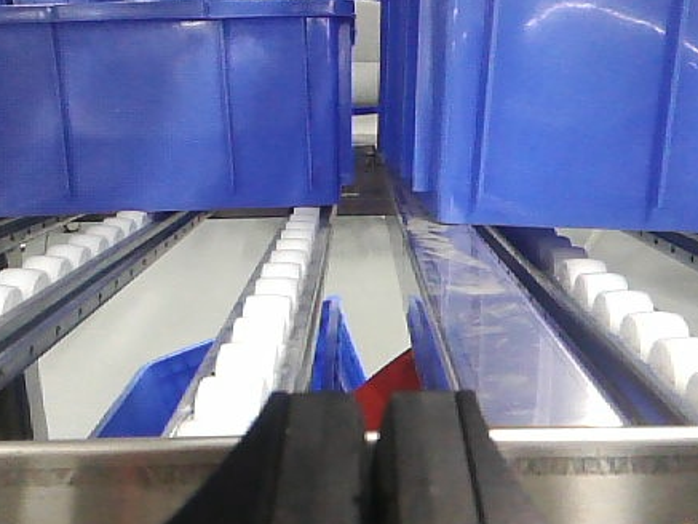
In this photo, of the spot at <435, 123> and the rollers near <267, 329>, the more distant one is the spot at <435, 123>.
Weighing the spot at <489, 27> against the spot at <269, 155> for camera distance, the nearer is the spot at <489, 27>.
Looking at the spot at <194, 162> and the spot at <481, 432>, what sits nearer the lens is the spot at <481, 432>.
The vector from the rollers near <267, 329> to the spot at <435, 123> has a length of 7 inches.
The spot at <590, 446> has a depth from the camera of 6 inches.
